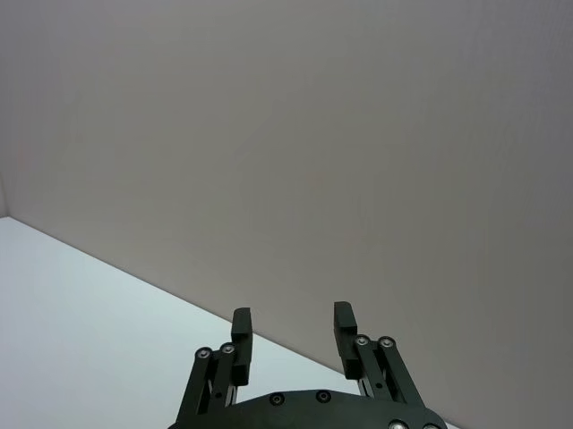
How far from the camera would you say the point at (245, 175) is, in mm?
407 millimeters.
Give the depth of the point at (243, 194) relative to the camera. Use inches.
16.4 inches.
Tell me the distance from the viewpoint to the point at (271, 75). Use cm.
36.0 centimeters.
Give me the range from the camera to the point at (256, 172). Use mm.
399 millimeters.
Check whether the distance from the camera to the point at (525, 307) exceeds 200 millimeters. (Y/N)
Y.
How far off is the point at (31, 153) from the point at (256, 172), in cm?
46.4 centimeters.
